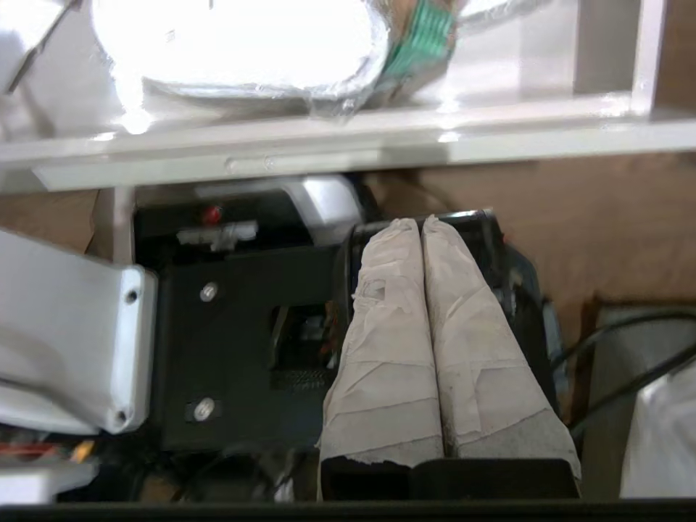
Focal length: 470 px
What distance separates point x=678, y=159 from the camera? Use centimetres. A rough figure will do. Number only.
83
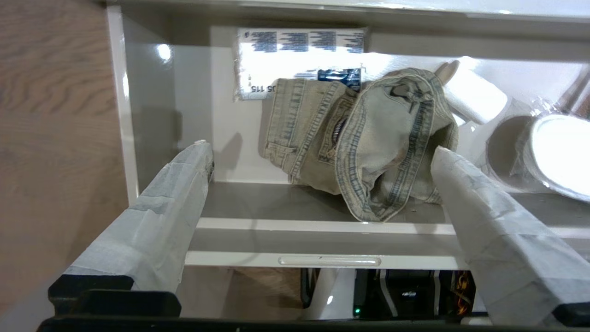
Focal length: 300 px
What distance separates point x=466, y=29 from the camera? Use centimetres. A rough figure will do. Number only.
44
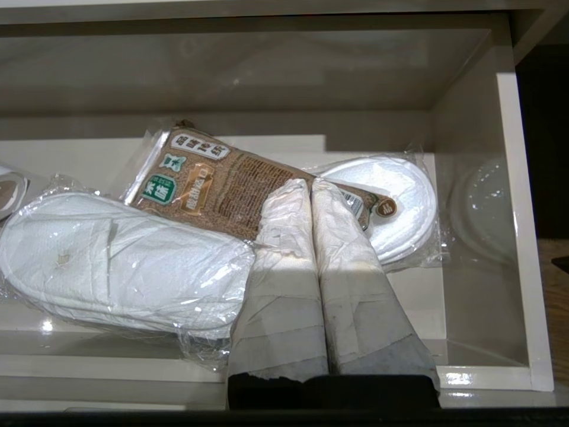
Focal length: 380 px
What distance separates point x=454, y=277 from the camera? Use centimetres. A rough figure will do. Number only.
40
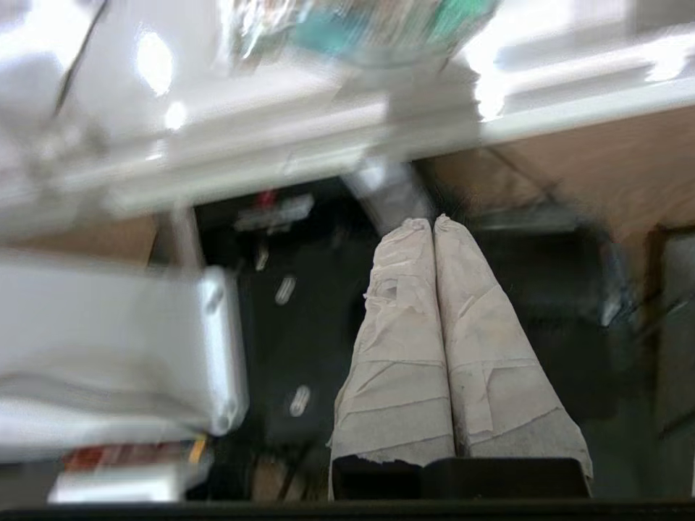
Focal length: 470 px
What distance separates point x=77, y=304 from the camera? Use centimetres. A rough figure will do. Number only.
32
